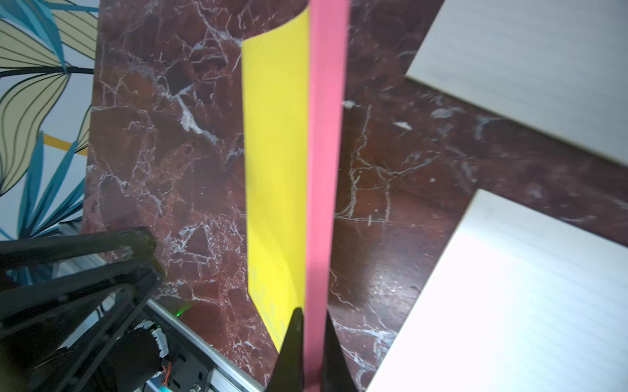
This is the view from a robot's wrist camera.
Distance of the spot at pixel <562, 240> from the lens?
146 millimeters
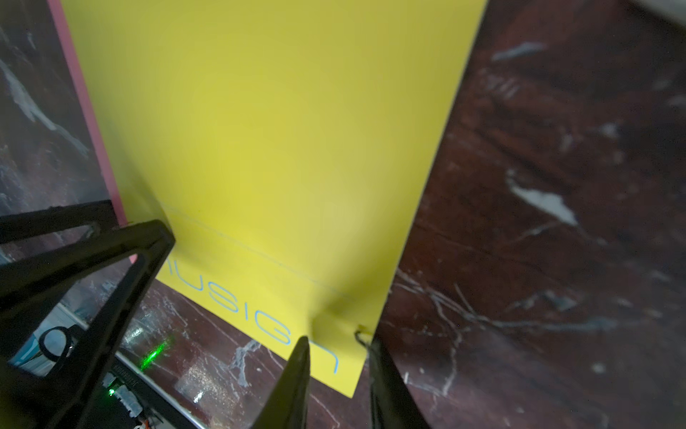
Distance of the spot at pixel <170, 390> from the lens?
236 millimeters
